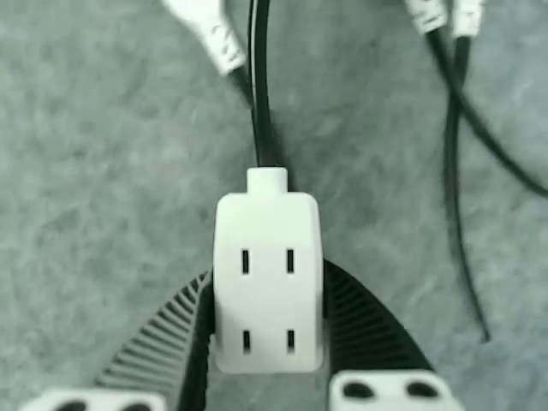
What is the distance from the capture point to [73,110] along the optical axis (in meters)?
0.12

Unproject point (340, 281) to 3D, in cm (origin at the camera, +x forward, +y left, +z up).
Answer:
(10.6, -2.0, -2.2)

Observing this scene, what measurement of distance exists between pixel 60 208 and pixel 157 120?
44mm

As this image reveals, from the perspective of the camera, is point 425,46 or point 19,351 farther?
point 19,351

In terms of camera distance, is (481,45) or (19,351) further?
(19,351)

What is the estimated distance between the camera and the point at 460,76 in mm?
114

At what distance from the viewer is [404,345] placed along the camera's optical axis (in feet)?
0.27

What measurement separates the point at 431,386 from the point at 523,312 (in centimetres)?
9.9

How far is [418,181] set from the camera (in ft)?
0.41

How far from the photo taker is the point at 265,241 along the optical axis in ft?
0.33

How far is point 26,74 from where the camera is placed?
0.12 metres

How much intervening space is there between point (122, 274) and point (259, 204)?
0.06 metres

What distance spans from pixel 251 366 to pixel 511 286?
10.2cm

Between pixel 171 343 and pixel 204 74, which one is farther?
pixel 204 74

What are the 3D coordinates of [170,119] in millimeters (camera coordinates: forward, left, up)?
(124, 30, 26)

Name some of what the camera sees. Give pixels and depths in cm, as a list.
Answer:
- white outlet socket (268, 258): 9.9 cm

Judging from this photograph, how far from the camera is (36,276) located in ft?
0.43

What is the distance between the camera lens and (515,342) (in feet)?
0.49
